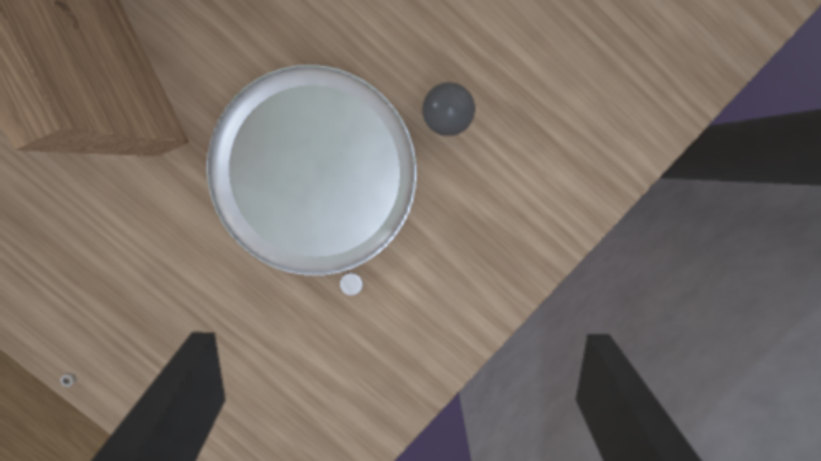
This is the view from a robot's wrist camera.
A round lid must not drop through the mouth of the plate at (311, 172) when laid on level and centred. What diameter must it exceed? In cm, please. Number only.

15.8

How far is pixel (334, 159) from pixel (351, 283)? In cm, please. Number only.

10.0

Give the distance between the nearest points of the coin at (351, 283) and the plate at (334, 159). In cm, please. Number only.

0.9

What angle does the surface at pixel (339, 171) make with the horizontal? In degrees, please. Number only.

0

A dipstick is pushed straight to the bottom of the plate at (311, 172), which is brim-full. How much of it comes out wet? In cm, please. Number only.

1.0

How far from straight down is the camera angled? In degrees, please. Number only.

7

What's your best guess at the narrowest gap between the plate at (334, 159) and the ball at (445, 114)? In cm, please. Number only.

1.5

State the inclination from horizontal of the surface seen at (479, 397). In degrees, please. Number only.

90

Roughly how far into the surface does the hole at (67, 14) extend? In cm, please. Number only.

0.4

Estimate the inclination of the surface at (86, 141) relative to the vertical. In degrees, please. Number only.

0

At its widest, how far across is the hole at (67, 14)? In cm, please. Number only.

1.7

